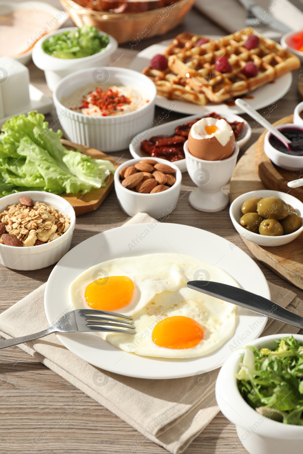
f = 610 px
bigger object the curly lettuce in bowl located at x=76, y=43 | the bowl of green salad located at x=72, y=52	bowl of green salad
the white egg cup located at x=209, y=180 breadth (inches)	2.3
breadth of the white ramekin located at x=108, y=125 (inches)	5.0
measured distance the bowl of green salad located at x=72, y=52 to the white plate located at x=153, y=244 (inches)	15.0
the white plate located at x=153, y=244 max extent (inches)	8.8
